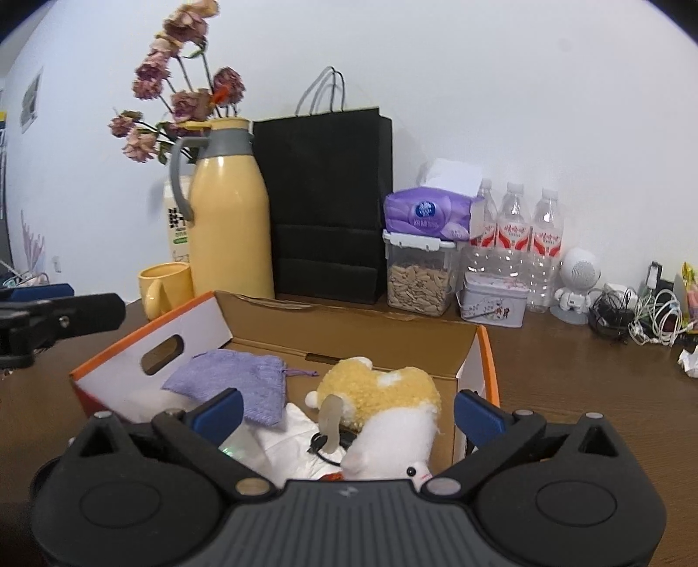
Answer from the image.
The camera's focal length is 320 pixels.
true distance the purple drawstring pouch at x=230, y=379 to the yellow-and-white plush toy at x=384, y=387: 13.1 cm.
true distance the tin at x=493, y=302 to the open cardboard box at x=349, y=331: 24.8 cm.
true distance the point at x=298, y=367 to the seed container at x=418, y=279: 23.6 cm.
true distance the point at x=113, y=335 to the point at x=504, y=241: 67.0 cm.
